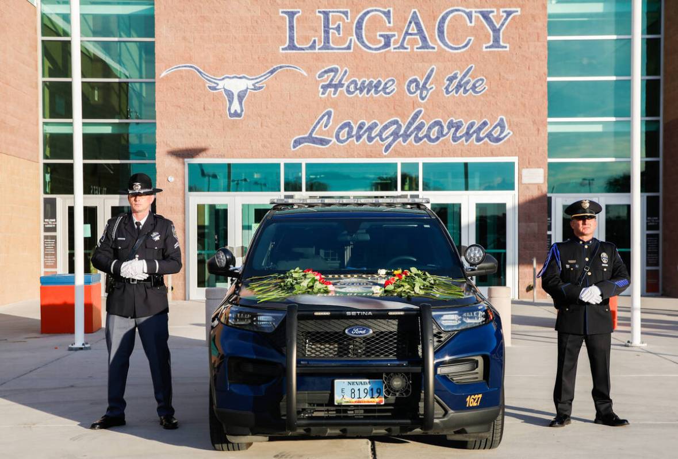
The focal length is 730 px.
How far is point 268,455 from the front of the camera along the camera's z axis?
5.33 metres

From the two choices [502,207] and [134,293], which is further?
[502,207]

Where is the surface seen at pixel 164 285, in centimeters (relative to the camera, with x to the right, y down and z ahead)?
(-154, 50, 645)

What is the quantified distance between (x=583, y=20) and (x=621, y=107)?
2.46m

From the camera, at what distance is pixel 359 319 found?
187 inches

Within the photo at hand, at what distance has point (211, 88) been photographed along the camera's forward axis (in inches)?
704

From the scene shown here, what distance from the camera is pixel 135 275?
6043mm

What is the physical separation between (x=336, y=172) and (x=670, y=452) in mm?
13316

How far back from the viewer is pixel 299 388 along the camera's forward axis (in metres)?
4.59

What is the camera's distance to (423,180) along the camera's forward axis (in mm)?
18078

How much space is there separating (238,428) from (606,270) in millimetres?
3340

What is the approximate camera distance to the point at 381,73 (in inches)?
707

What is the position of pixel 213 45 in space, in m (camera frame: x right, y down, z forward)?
(-3.08, -4.50, 17.92)

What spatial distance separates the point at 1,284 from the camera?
56.0 feet

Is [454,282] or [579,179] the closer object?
[454,282]

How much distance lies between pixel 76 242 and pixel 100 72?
9.94 metres

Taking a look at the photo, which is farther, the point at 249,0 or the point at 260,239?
the point at 249,0

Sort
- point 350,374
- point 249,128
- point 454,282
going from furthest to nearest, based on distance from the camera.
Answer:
point 249,128 > point 454,282 > point 350,374

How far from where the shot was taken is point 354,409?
459 cm

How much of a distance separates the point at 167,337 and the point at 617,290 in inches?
150

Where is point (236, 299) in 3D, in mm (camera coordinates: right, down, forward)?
(-730, 493, 5195)

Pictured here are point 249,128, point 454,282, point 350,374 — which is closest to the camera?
point 350,374

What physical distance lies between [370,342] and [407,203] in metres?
2.25
